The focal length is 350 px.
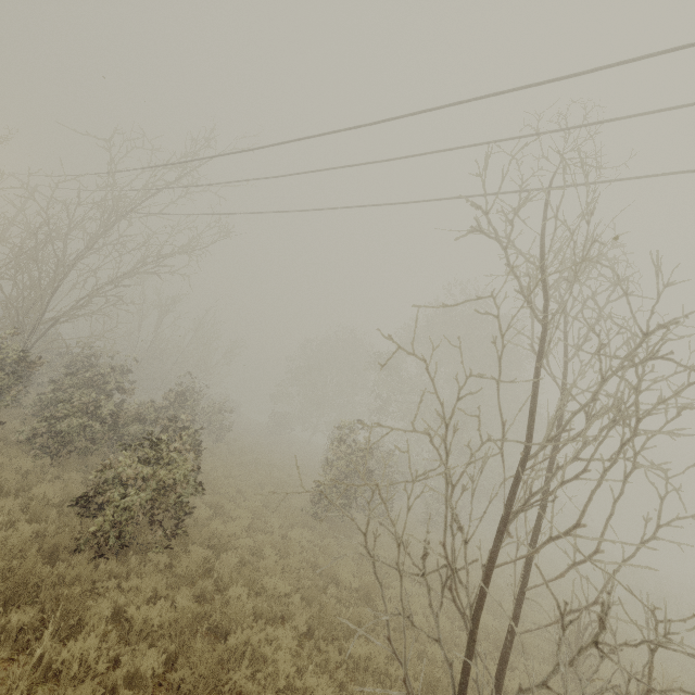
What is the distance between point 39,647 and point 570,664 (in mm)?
6340

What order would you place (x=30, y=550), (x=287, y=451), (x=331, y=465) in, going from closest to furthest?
(x=30, y=550) < (x=331, y=465) < (x=287, y=451)

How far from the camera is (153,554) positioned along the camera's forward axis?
7102 mm

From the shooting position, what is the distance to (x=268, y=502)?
13.6 m

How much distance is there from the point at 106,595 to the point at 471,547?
17.5 m

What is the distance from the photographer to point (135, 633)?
5.11 meters

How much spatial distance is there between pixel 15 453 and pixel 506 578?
18679 millimetres

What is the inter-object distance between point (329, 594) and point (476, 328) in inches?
921

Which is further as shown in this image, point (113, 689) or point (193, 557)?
point (193, 557)

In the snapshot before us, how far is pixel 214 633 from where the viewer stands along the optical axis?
6137mm

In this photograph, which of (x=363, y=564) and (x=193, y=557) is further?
(x=363, y=564)

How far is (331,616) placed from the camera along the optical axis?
6.96 metres

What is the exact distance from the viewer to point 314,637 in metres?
6.67

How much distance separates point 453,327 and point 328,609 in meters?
24.6

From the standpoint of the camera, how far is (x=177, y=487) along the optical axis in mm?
7723

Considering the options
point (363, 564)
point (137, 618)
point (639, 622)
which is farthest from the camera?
point (639, 622)

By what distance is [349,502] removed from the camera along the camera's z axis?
13.2 m

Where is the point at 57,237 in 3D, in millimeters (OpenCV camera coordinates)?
(-13048, -4951, 15609)

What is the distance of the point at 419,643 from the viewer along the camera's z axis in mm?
7793

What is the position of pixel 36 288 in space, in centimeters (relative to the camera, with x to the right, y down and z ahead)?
(-1277, -243, 1426)

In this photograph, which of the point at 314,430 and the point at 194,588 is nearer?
the point at 194,588

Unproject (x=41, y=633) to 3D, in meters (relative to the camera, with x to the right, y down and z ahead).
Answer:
(-4.30, 4.03, 4.89)

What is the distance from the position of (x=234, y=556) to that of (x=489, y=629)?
23.2ft
